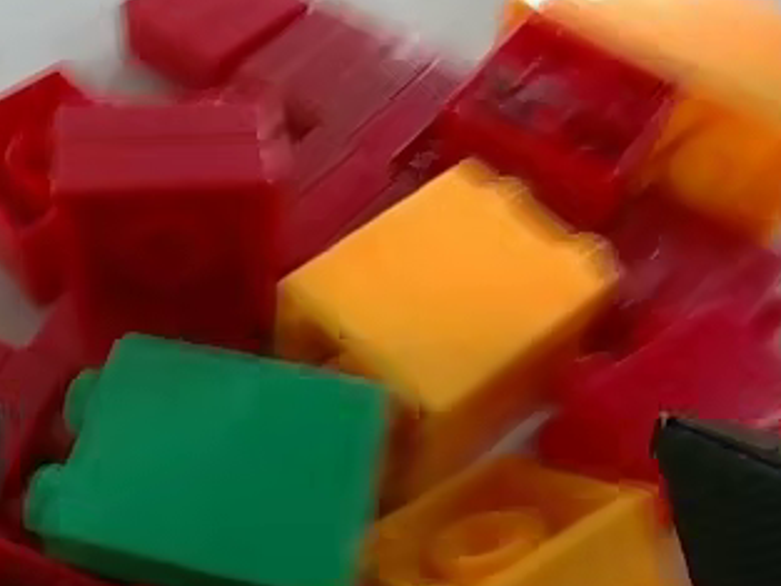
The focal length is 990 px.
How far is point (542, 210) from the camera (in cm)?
16.3
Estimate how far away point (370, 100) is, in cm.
18.0
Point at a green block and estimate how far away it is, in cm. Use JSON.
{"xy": [218, 480], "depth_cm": 11.7}
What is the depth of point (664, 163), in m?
0.169
